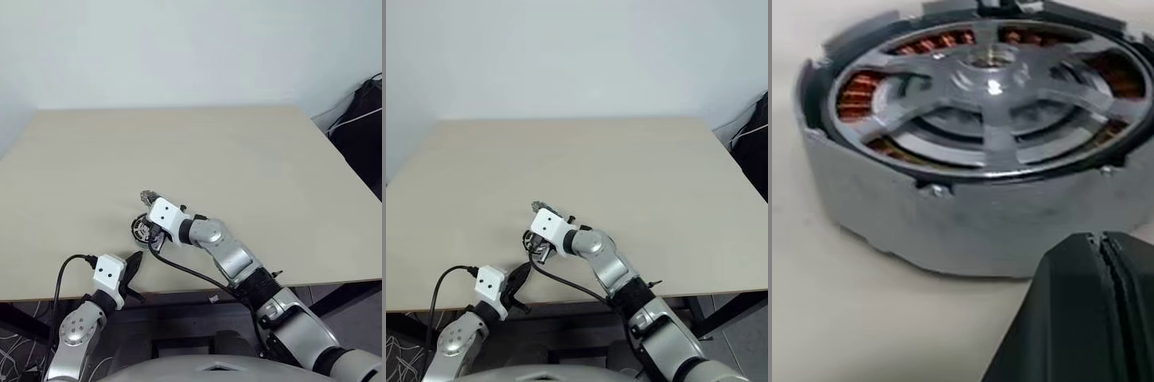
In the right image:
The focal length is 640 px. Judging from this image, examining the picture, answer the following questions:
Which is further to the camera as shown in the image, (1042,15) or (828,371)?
(1042,15)

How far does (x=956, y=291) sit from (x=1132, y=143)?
52mm

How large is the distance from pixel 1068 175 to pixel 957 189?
23mm

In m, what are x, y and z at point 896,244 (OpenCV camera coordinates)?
(-0.015, 0.012, 0.148)

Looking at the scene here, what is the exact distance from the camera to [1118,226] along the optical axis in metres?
0.15

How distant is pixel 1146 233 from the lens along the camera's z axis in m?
0.15

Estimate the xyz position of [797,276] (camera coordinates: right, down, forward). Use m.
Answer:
(-0.037, 0.020, 0.150)

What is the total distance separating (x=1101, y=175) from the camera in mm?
134

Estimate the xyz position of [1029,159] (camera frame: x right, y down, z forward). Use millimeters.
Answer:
(15, -7, 142)

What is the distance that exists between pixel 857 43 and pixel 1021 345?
12.6cm

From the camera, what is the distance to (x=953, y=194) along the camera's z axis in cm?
13.1

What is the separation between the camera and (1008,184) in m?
0.13

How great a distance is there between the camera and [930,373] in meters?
0.12

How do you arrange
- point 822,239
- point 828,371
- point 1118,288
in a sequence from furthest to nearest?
point 822,239
point 828,371
point 1118,288

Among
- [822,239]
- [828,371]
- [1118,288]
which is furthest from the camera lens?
[822,239]

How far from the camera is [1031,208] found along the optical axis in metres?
0.13

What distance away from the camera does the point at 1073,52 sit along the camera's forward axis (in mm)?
177

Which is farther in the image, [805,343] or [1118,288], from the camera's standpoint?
[805,343]

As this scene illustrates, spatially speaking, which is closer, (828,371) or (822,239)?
(828,371)

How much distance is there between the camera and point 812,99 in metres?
0.16

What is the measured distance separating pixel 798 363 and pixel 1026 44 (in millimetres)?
106

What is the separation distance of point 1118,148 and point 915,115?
1.95 inches
